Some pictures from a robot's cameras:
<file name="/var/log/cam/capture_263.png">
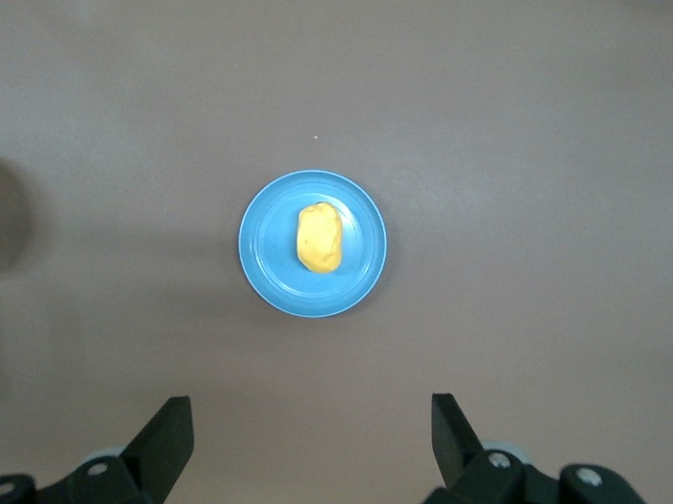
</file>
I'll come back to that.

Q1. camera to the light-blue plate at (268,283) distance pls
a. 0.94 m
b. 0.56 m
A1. b

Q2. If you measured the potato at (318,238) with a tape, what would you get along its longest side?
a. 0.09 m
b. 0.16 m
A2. a

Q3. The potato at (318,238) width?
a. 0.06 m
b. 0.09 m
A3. a

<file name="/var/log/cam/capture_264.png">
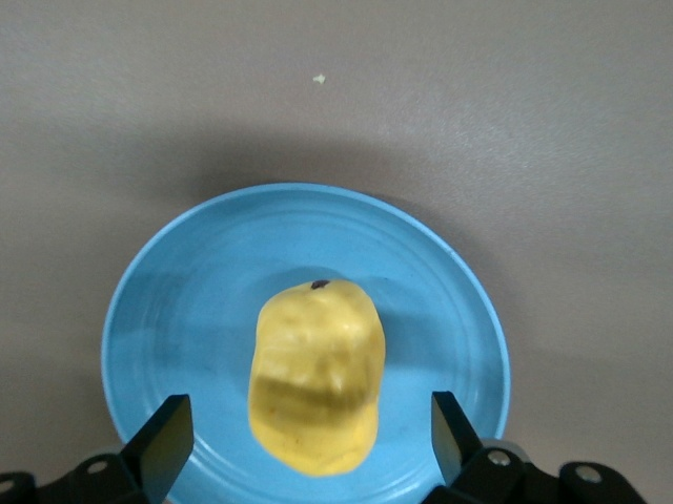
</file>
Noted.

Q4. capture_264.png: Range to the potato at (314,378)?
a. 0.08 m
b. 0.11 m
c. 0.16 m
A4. c

